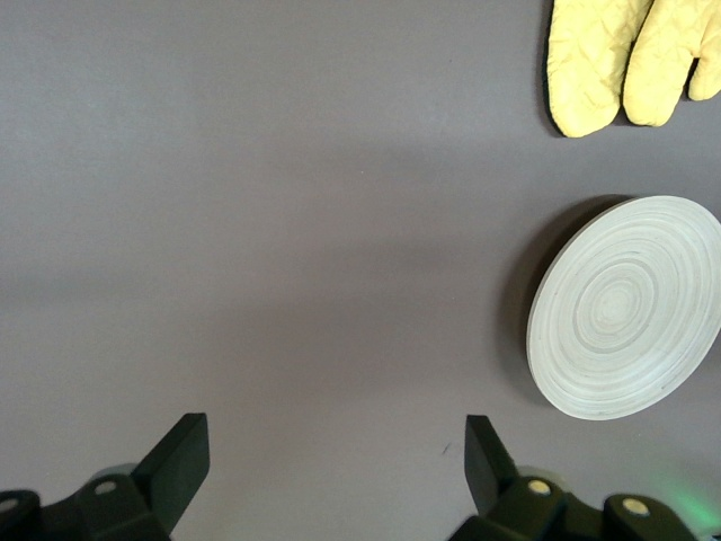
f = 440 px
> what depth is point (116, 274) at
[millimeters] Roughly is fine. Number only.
404
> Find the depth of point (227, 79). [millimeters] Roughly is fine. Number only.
382
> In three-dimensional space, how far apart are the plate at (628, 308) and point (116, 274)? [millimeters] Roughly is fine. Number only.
602
